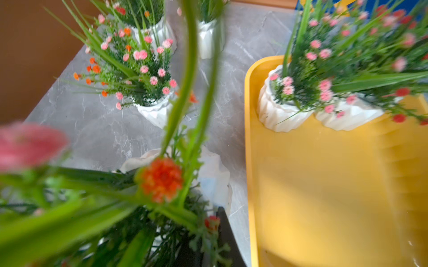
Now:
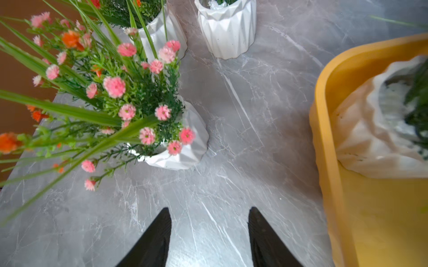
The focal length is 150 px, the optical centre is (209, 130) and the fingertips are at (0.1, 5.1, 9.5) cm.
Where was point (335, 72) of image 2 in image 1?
[257, 70]
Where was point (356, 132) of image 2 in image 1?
[262, 99]
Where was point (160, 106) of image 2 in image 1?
[160, 69]
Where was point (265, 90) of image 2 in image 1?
[226, 81]
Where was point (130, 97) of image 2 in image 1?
[146, 62]
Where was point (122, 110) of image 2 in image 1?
[141, 68]
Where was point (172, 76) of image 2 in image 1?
[167, 57]
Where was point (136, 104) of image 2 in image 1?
[148, 68]
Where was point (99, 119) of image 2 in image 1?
[128, 72]
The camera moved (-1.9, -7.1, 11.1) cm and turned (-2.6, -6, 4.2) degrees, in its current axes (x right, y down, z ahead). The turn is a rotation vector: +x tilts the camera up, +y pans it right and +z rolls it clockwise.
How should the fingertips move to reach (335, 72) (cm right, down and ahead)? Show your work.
In image 1: (257, 70)
Lens distortion: small
Corrected for the turn = (257, 70) rotated by (2.6, 6, -4.2) degrees = (271, 55)
Shift in x = 271 - 335 = -64 px
Pixels from centre = 271 - 209 = 62 px
Depth = (focal length × move right - pixels from centre × move ahead) / shift = (150 × (-1.9) - 62 × 11.1) / (-64) = (-285 - 688.2) / (-64) = -973.2 / (-64) = 15.2 cm
Right of the camera ≈ 12.8 cm
Down from the camera ≈ -5.5 cm
From the fingertips = (right, down, depth) - fingertips = (12.8, -5.5, 15.2) - (0.1, 5.1, 9.5) = (12.7, -10.6, 5.7) cm
If I closed now, would that point be between the fingertips? no
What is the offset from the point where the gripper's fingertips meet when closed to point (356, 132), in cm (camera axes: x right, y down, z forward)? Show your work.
In image 1: (262, 99)
Lens distortion: small
Corrected for the turn = (262, 99) rotated by (2.6, 6, -4.2) degrees = (278, 86)
Shift in x = 278 - 356 = -78 px
Pixels from centre = 278 - 209 = 69 px
Depth = (focal length × move right - pixels from centre × move ahead) / shift = (150 × (-1.9) - 69 × 11.1) / (-78) = (-285 - 765.9) / (-78) = -1050.9 / (-78) = 13.5 cm
Right of the camera = (x - centre x) × depth / focal length = (356 - 209) × 13.5 / 150 = 13.2 cm
Down from the camera = (y - centre y) × depth / focal length = (132 - 130) × 13.5 / 150 = 0.2 cm
From the fingertips = (right, down, depth) - fingertips = (13.2, 0.2, 13.5) - (0.1, 5.1, 9.5) = (13.1, -4.9, 4.0) cm
If I closed now, would that point be between the fingertips? no
